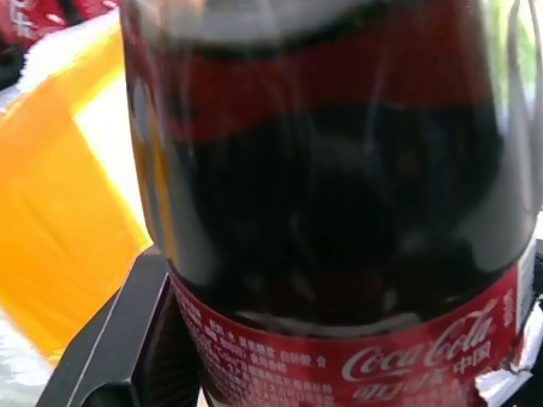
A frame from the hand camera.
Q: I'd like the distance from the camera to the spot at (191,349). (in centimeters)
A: 6.9
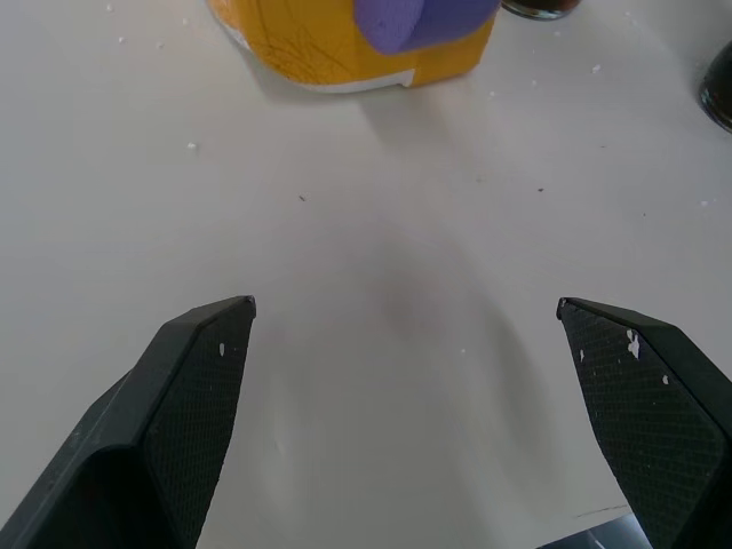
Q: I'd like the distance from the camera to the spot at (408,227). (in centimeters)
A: 17.1
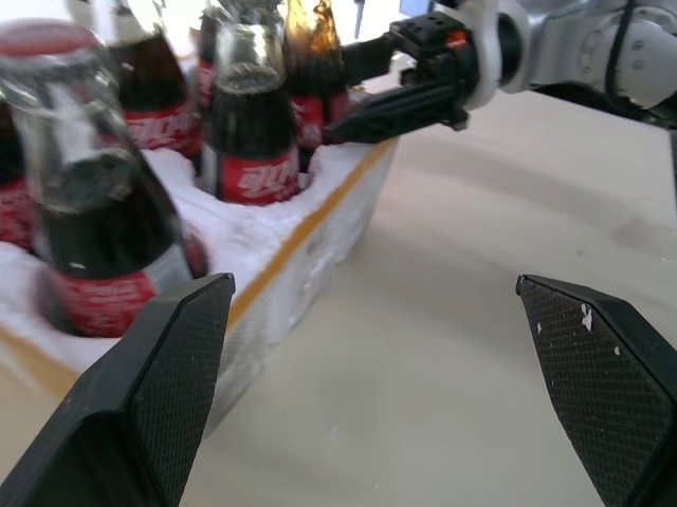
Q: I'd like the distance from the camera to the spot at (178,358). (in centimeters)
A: 7.0
